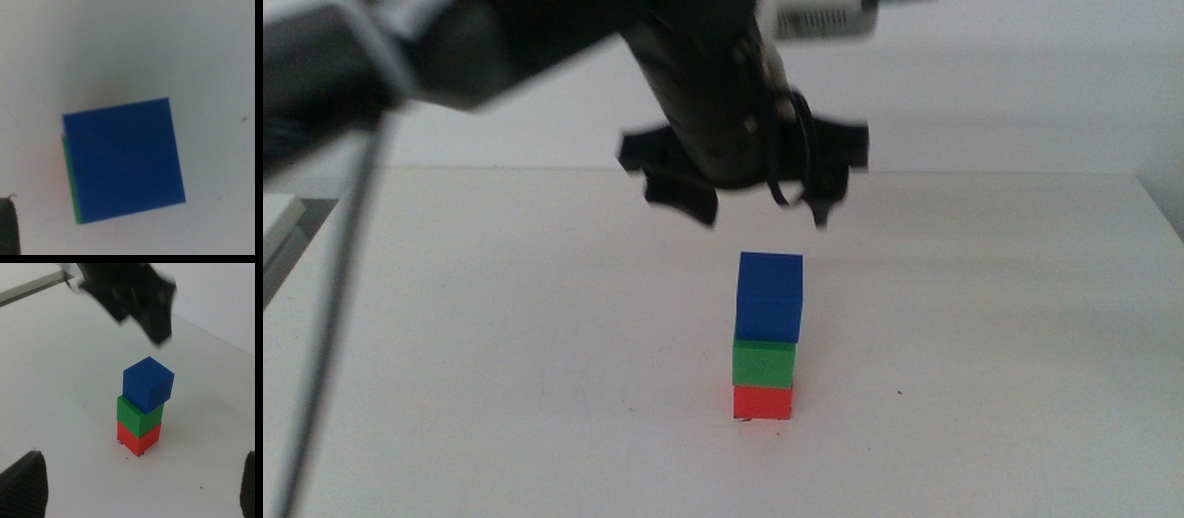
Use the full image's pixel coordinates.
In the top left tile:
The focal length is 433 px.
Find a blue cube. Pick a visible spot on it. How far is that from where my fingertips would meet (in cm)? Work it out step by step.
Where the fingertips would meet: at (150, 227), depth ~ 11.9 cm
Blue cube: at (124, 159), depth ~ 18.0 cm
Forward = object depth - fingertip depth = 18.0 - 11.9 = 6.1 cm
Right of the fingertips ~ -0.9 cm
Down from the fingertips ~ -1.2 cm
Straight-line distance = sqrt(forward**2 + right**2 + down**2) = sqrt(6.1**2 + (-0.9)**2 + (-1.2)**2) = 6.3 cm
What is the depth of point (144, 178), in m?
0.181
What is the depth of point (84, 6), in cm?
32.5
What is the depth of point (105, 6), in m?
0.327
